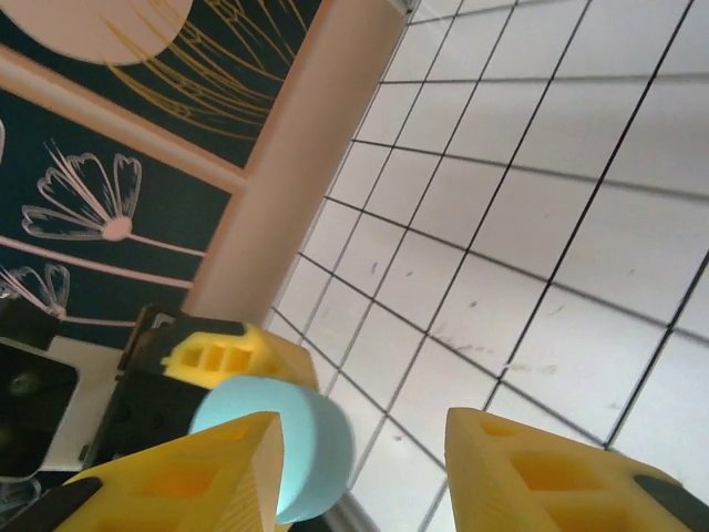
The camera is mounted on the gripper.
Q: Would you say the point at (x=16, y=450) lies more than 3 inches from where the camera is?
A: yep
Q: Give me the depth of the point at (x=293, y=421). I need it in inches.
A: Approximately 4.9 inches.
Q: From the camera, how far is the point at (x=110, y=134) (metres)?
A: Its depth is about 0.588 metres.
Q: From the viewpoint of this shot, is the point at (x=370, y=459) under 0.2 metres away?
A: nope
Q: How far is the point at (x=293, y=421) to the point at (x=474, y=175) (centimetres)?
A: Just about 42.9 centimetres.
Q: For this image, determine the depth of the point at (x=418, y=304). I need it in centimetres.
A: The point at (x=418, y=304) sits about 50.0 centimetres away.
